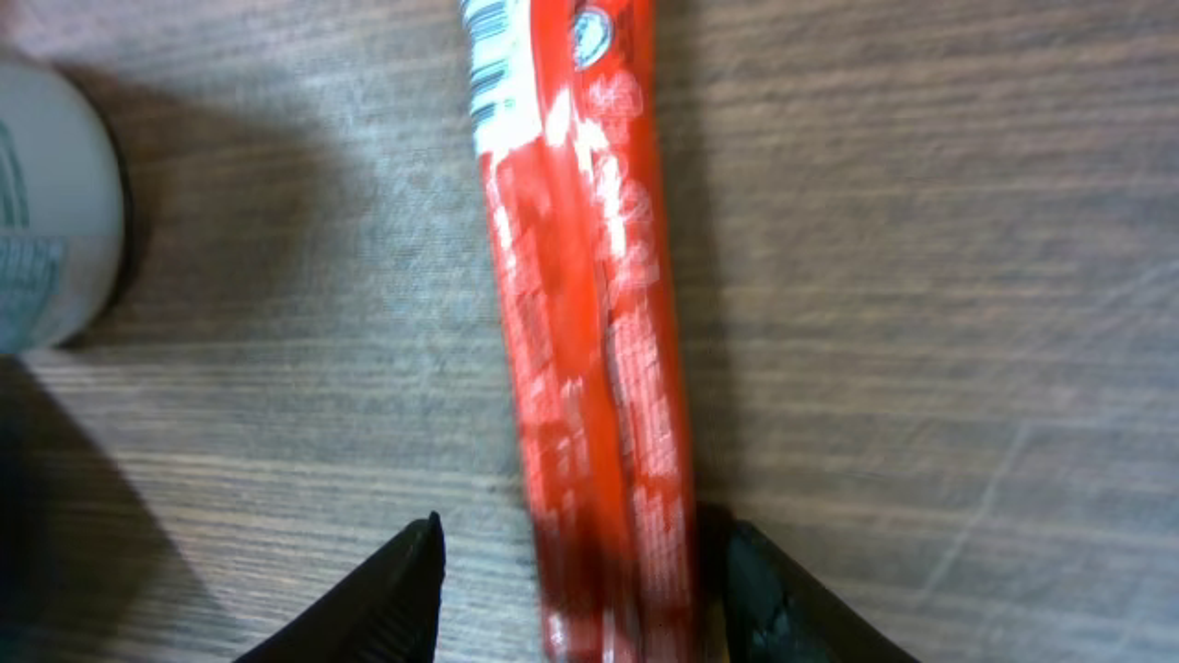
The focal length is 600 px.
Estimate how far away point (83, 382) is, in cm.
14.0
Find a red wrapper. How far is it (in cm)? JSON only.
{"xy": [562, 54], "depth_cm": 8.6}
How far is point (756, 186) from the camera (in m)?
0.09
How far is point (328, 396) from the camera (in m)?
0.12
